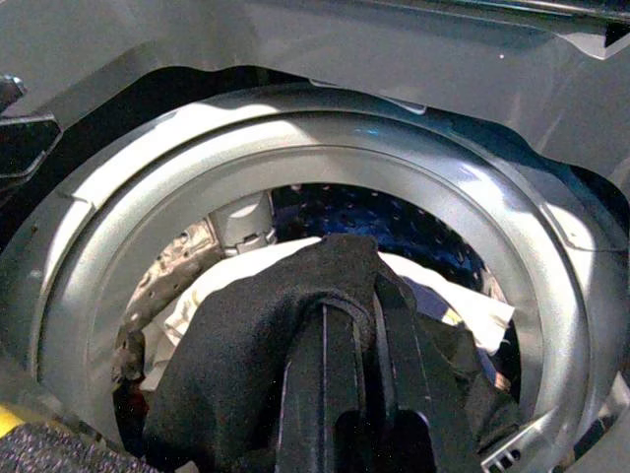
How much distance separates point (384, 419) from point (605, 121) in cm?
22.0

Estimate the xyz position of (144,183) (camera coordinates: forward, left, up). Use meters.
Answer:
(0.358, 0.154, 0.043)

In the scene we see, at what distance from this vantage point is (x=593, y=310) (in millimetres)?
309

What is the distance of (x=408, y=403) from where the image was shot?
0.066 metres

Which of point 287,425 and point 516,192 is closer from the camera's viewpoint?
point 287,425

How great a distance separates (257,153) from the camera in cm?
39.1

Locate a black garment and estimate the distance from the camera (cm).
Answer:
[265,324], 9.2 cm

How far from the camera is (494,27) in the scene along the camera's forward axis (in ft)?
0.712

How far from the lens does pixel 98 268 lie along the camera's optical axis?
13.74 inches

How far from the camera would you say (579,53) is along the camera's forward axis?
0.657 feet

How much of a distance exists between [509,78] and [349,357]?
0.726 ft

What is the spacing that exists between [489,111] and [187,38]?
234 millimetres

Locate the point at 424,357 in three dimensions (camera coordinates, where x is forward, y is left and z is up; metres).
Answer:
(0.074, -0.020, -0.023)

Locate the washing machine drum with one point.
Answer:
[369,217]

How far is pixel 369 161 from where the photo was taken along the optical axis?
38.3cm

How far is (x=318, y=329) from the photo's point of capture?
8.1 centimetres

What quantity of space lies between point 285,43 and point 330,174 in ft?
0.451
